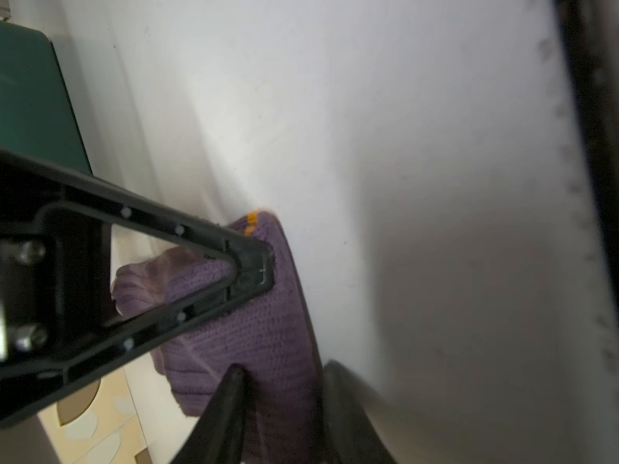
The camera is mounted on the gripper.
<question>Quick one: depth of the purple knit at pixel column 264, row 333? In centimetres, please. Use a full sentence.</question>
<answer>The distance from the camera to the purple knit at pixel column 264, row 333 is 8.9 centimetres.</answer>
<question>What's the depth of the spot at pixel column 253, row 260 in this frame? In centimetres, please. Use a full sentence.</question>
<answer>The spot at pixel column 253, row 260 lies at roughly 8.8 centimetres from the camera.</answer>
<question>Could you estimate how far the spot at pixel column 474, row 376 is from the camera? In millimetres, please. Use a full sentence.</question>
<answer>The spot at pixel column 474, row 376 has a depth from the camera of 66 millimetres.</answer>
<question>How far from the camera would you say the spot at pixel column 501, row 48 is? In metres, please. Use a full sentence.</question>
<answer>Relative to the camera, the spot at pixel column 501, row 48 sits at a depth of 0.050 metres.</answer>
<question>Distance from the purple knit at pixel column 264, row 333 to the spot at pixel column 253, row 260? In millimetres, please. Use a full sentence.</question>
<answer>The purple knit at pixel column 264, row 333 lies at a distance from the spot at pixel column 253, row 260 of about 24 millimetres.</answer>
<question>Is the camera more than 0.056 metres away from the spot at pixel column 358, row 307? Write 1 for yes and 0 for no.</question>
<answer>1</answer>
